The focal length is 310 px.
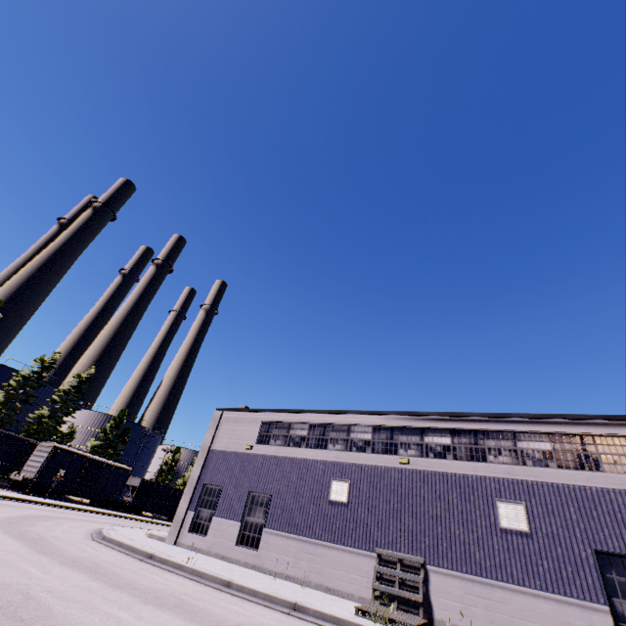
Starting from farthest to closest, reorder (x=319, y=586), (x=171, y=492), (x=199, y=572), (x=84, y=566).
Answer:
(x=171, y=492) > (x=319, y=586) > (x=199, y=572) > (x=84, y=566)

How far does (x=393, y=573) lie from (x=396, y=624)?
262 centimetres

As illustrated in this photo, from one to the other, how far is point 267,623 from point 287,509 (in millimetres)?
8353

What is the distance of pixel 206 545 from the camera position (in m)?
16.8

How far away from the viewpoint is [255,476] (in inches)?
707

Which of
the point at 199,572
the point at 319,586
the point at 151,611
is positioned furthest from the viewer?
the point at 319,586

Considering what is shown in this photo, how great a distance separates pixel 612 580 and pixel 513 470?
3855mm

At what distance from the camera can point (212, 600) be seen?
910 cm

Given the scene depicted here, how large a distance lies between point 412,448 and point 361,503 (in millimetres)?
3541

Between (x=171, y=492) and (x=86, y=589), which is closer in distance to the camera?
(x=86, y=589)

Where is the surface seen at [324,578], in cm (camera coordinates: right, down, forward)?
(49, 1159, 1366)

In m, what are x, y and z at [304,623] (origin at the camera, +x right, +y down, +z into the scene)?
(-0.24, 8.83, 8.90)

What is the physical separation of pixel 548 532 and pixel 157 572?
46.6 feet

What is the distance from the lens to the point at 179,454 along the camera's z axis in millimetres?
63594

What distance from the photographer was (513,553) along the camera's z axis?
38.1 feet

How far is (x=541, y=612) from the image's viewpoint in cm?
1048

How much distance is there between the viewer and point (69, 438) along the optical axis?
46531mm

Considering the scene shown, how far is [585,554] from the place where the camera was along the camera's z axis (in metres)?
10.8

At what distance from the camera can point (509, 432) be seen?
14062mm

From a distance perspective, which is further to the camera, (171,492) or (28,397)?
(171,492)

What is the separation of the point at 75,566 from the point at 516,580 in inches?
571

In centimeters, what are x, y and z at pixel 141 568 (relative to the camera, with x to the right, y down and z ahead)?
(-606, 903, 1105)

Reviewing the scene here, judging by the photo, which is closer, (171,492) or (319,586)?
(319,586)
